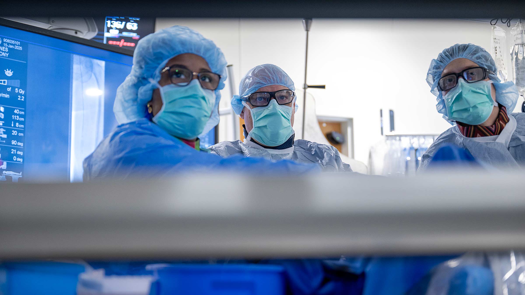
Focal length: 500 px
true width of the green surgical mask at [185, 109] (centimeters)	15.6
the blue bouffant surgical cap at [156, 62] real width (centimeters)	26.3
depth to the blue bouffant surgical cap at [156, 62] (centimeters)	114.9
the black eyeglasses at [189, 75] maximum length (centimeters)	13.4
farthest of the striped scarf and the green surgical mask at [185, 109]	striped scarf
